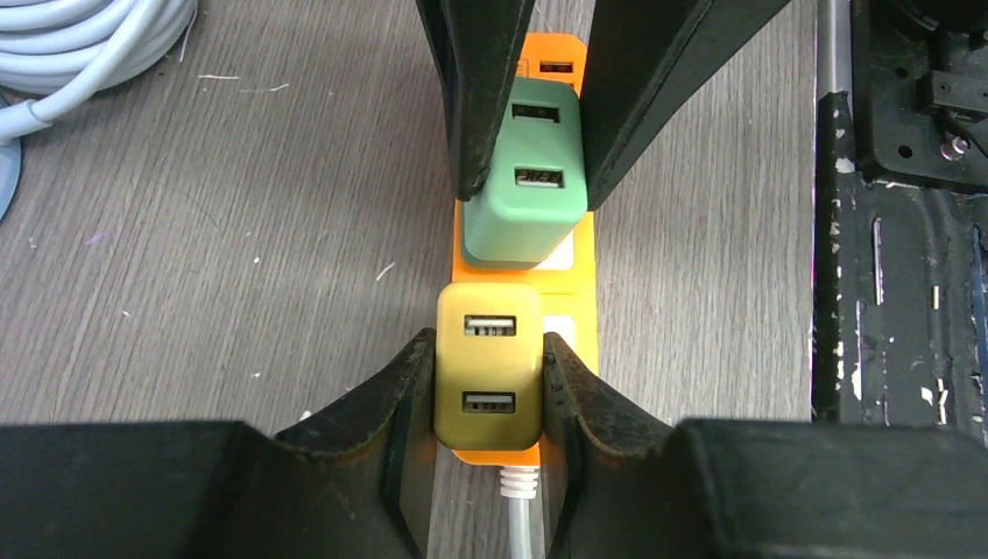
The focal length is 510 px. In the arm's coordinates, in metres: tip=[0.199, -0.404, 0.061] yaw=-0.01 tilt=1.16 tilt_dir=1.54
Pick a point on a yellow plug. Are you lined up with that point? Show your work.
Yellow plug: at (487, 368)
Going straight down, the gripper lands at: (485, 343)
Error right in the picture ≈ -0.001 m
Error up in the picture ≈ -0.011 m
Picture right, in the arm's axes = (cos(yaw), sin(yaw)) = (cos(-0.01), sin(-0.01)) = (1.000, -0.010)
Picture up, in the arm's axes = (-sin(yaw), cos(yaw)) = (0.010, 1.000)
Move = error right · picture right + error up · picture up = -0.001 · (1.000, -0.010) + (-0.011) · (0.010, 1.000) = (-0.001, -0.011) m
Target = tip + move = (0.199, -0.404) + (-0.001, -0.011) = (0.198, -0.415) m
Length of the move = √((-0.001)² + (-0.011)²) = 0.011 m
Lined up (within 0.02 m)? 0.011 < 0.02, so yes
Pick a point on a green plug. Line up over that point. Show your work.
Green plug: at (524, 175)
Going straight down, the gripper lands at: (485, 343)
Error right in the picture ≈ 0.009 m
Error up in the picture ≈ 0.035 m
Picture right, in the arm's axes = (cos(yaw), sin(yaw)) = (cos(-0.01), sin(-0.01)) = (1.000, -0.010)
Picture up, in the arm's axes = (-sin(yaw), cos(yaw)) = (0.010, 1.000)
Move = error right · picture right + error up · picture up = 0.009 · (1.000, -0.010) + 0.035 · (0.010, 1.000) = (0.009, 0.035) m
Target = tip + move = (0.199, -0.404) + (0.009, 0.035) = (0.208, -0.369) m
Length of the move = √(0.009² + 0.035²) = 0.036 m
Lined up already (within 0.02 m)? 0.036 ≥ 0.02, so no
